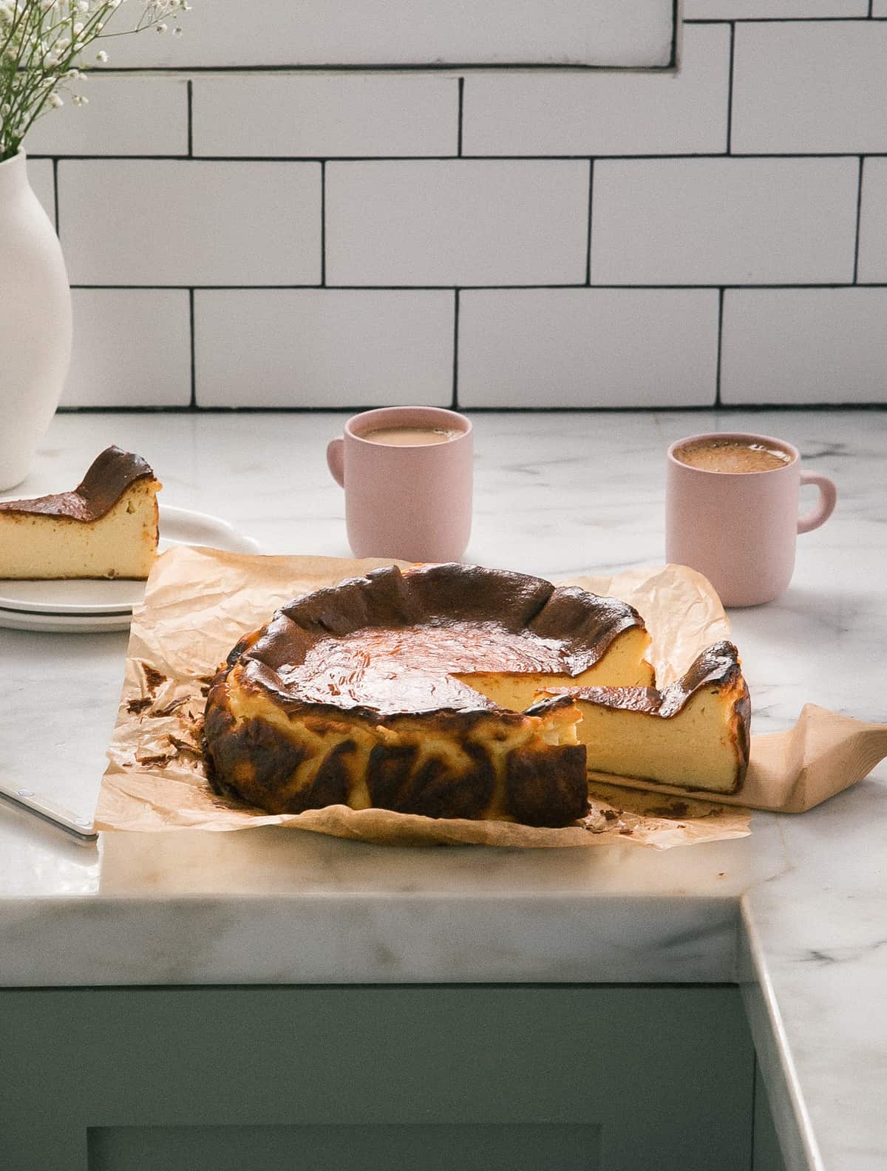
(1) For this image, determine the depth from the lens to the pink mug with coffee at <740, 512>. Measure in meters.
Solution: ~1.33 m
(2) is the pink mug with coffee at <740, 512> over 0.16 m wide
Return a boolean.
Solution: false
